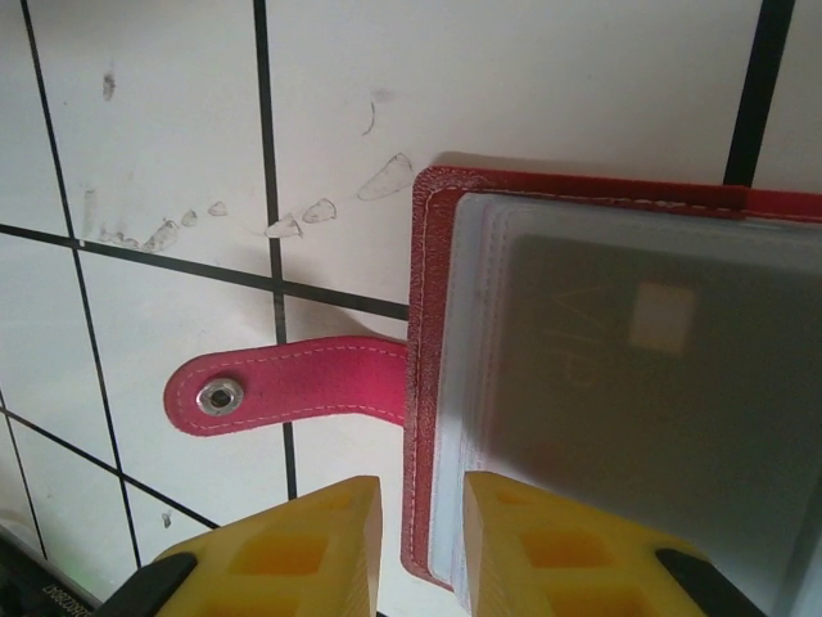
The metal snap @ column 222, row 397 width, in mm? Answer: 10 mm.
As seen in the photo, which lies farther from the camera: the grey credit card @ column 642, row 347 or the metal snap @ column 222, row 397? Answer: The metal snap.
